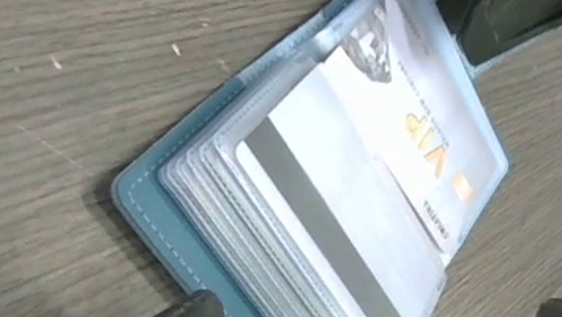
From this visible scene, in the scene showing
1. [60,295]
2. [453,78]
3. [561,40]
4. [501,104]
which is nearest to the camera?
[60,295]

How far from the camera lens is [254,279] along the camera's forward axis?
0.186m

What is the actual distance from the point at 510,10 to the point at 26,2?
0.469ft

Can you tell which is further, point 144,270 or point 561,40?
point 561,40

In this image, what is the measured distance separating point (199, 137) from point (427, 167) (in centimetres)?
9.8

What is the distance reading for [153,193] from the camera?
17.7cm

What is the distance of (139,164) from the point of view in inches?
7.01

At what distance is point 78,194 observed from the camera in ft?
0.572

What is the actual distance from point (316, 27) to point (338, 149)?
0.153ft

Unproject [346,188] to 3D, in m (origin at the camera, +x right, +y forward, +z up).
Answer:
(0.020, 0.205, -0.009)

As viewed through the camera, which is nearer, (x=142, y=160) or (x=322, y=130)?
(x=142, y=160)

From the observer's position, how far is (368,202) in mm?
211

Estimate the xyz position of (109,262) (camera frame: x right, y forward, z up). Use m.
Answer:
(-0.042, 0.175, -0.026)

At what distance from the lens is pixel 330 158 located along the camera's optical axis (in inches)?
8.01

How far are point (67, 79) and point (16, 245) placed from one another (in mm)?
42

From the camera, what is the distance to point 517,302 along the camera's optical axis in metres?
0.287

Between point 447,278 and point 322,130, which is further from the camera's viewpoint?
point 447,278

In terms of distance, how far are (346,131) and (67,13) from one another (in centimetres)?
8.3

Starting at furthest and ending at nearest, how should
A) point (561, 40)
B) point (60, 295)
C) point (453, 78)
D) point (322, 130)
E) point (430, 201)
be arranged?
point (561, 40) → point (453, 78) → point (430, 201) → point (322, 130) → point (60, 295)

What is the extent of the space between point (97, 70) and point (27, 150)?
0.028m

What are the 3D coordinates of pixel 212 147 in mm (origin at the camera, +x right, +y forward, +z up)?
(-16, 178, 2)

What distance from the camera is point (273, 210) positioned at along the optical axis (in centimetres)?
18.4

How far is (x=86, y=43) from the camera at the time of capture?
0.184 m
